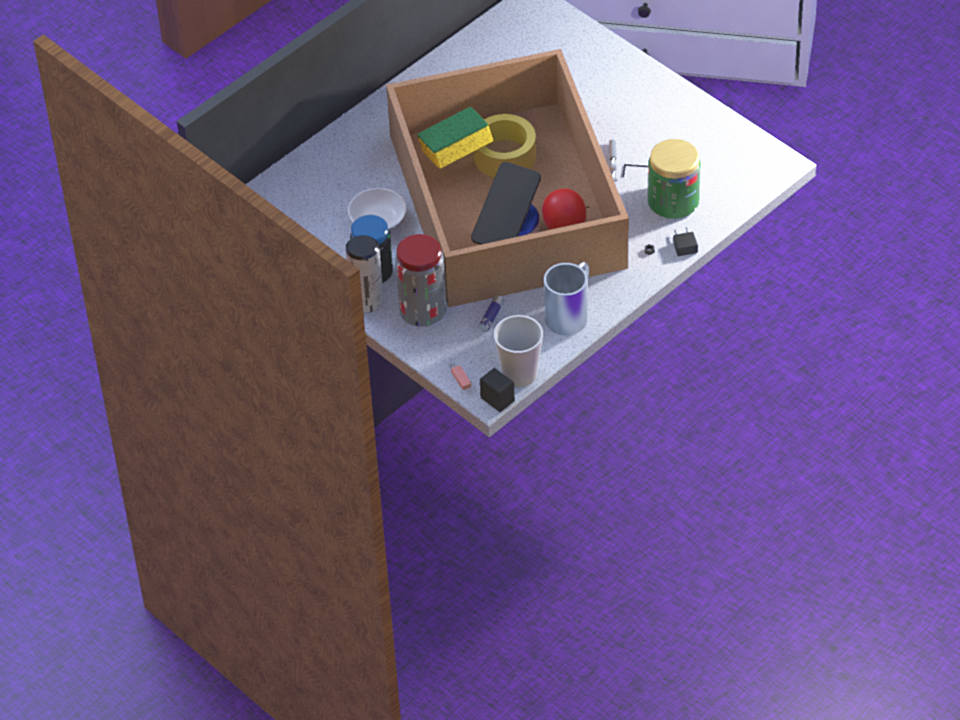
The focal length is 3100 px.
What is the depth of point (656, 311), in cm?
608.2
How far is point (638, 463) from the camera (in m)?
5.839
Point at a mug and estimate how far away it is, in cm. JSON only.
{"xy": [566, 298], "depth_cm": 484.1}
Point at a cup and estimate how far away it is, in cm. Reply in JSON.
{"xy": [519, 348], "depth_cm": 485.5}
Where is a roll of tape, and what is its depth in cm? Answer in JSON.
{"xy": [510, 132], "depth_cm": 517.2}
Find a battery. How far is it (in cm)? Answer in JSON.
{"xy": [491, 313], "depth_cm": 492.1}
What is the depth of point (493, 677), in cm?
553.6
